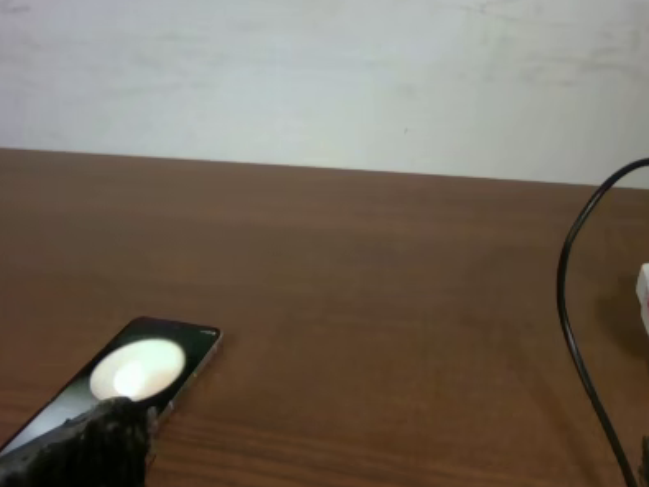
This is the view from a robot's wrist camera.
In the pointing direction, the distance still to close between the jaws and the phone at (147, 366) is two hundred three millimetres.
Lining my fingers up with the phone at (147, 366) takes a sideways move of one hundred sixty-six millimetres left.
